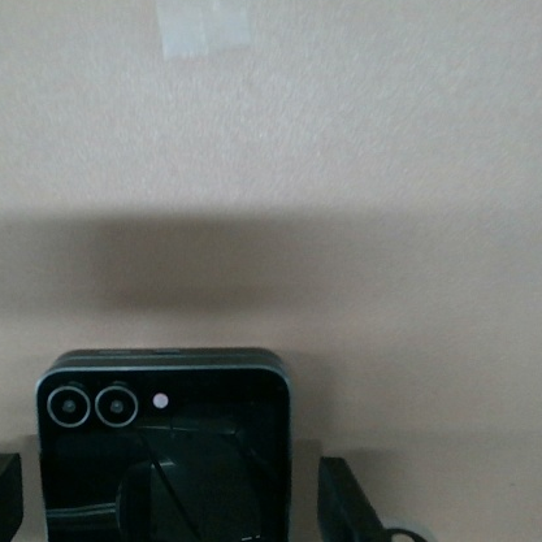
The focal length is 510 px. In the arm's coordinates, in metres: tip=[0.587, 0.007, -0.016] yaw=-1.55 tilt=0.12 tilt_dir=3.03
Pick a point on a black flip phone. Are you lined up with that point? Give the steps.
Black flip phone: at (165, 443)
Going straight down, the gripper lands at: (171, 467)
Gap right in the image ≈ 0.001 m
Gap up in the image ≈ 0.022 m
Image right, in the arm's axes = (cos(yaw), sin(yaw)) = (cos(-1.55), sin(-1.55)) = (0.021, -1.000)
Image up, in the arm's axes = (-sin(yaw), cos(yaw)) = (1.000, 0.021)
Move = gap right · image right + gap up · image up = 0.001 · (0.021, -1.000) + 0.022 · (1.000, 0.021) = (0.022, -0.001) m
Goal = tip + move = (0.587, 0.007) + (0.022, -0.001) = (0.609, 0.006) m
Distance to move = √(0.022² + (-0.001)²) = 0.022 m
Lined up (within 0.02 m)? 0.022 ≥ 0.02, so no
